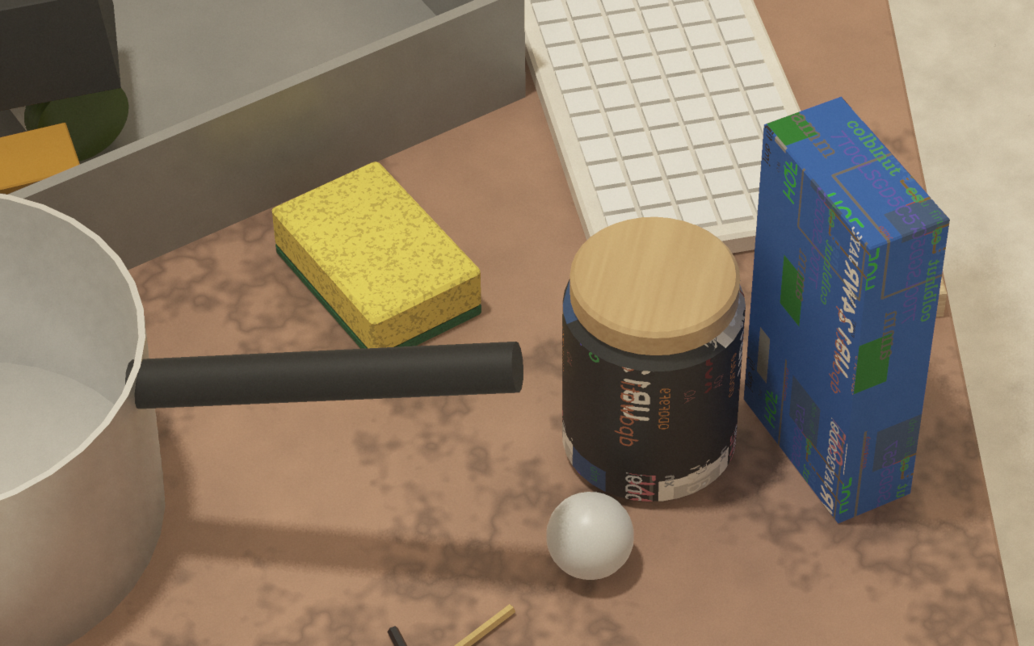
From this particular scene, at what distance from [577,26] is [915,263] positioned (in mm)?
381

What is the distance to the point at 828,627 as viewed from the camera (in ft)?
4.088

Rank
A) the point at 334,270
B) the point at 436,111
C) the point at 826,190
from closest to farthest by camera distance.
the point at 826,190 → the point at 334,270 → the point at 436,111

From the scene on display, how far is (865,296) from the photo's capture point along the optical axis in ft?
3.861

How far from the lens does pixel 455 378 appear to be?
1.169 metres

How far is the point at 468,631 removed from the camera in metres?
1.247

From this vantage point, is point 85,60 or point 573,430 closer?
point 573,430

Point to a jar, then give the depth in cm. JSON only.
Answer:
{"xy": [652, 358], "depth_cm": 122.5}

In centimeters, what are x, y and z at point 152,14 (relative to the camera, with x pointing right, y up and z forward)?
(-20.2, 17.1, 153.8)

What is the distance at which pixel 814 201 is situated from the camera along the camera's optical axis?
3.902 feet

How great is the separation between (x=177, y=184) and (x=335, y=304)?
0.334 feet

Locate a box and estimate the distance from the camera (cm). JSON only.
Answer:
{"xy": [842, 306], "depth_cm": 120.0}

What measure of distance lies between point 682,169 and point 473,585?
0.913 feet

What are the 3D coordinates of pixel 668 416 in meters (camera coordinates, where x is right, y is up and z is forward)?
(0.068, -0.042, 1.247)

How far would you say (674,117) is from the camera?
1455 millimetres

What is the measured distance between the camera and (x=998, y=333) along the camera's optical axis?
2370 mm

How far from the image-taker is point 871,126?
147.4 centimetres

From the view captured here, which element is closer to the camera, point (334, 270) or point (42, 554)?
point (42, 554)

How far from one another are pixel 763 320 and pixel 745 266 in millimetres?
122
